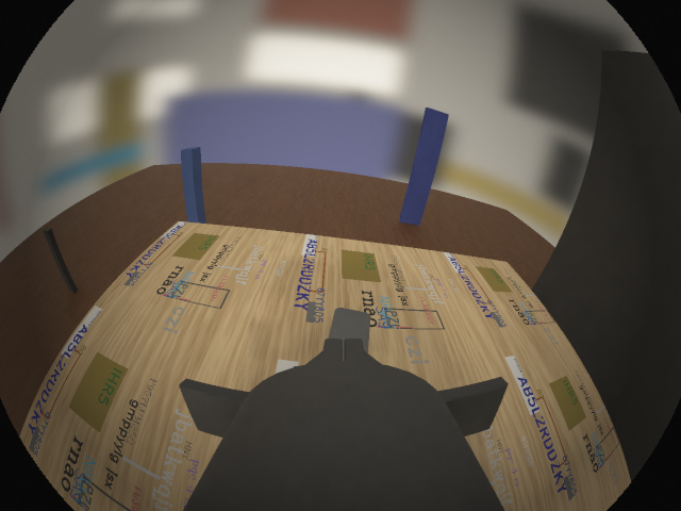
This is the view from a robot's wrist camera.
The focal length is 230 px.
<question>Estimate the camera's range to the plug at 350,326. Answer in mm. Digits only.</question>
<answer>164</answer>
<question>In this picture, how far from the camera is the surface at 530,310, in mm? Digits only.</question>
<answer>259</answer>
<question>The surface at 313,237 is how far from the camera, in mm? Digits only.</question>
<answer>343</answer>
<question>How far off is the plug at 350,326 from the surface at 576,331, in mm? Digits only.</question>
<answer>520</answer>
<question>Need depth of the surface at 496,281 from the camera. Answer in mm. Digits only.</question>
<answer>314</answer>
<question>Is the surface at 576,331 nearer the camera than the surface at 217,350 is?</question>
<answer>no</answer>
<question>Of the surface at 431,146 and the surface at 105,265, is the latter farther from the camera?</question>
<answer>no</answer>
